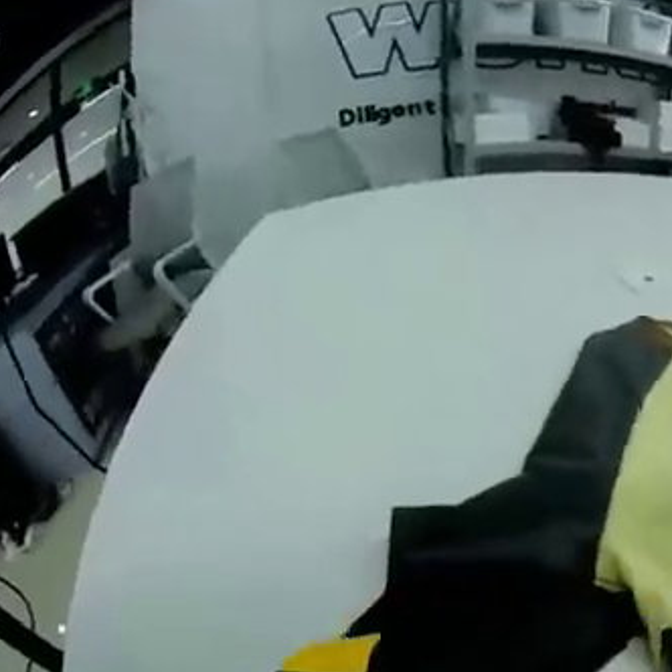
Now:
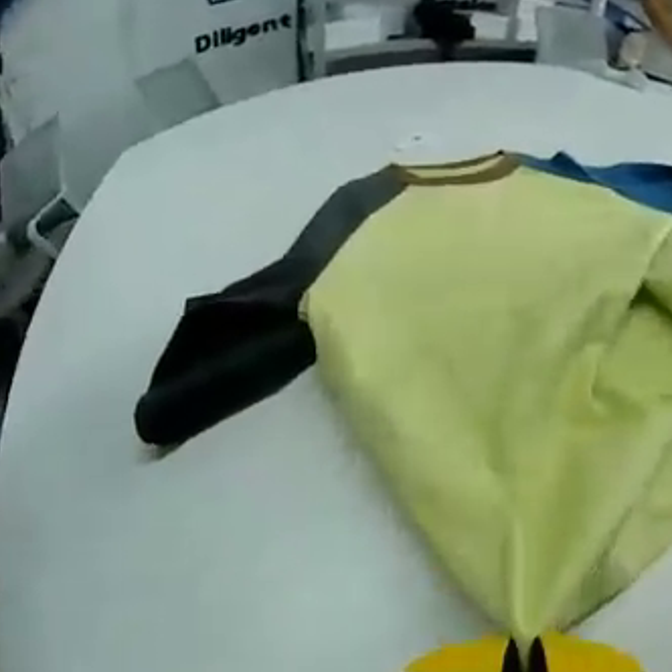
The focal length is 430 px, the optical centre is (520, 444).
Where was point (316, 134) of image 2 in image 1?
[515, 245]
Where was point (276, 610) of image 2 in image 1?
out of view
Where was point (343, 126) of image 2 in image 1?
[544, 240]
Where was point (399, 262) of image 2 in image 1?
out of view
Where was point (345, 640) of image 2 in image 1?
out of view
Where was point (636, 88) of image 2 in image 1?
out of view
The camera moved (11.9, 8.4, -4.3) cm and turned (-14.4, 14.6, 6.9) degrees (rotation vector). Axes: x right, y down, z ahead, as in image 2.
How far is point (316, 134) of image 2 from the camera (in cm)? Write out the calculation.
Match in image 1: (515, 245)
Lens distortion: too large to triangulate
Depth by eye ≈ 39.4 cm
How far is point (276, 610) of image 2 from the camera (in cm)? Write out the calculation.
Match in image 1: out of view, so can't triangulate
Depth by eye ≈ 14.9 cm
